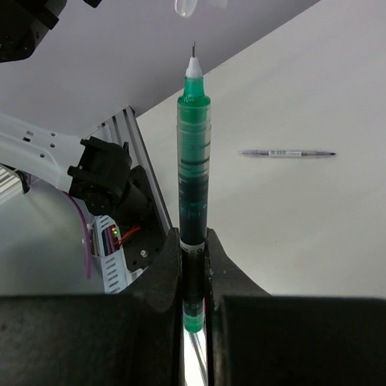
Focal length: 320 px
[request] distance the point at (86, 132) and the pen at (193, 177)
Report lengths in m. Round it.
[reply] Just about 0.71 metres.
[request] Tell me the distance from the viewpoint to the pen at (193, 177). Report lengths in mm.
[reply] Around 97 millimetres.
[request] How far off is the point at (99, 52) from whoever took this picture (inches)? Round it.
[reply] Somewhere near 25 inches.
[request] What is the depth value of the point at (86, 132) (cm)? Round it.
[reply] Looks like 75 centimetres.
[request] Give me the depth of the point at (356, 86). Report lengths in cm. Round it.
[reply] Around 47 centimetres.
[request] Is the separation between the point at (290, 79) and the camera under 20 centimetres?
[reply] no
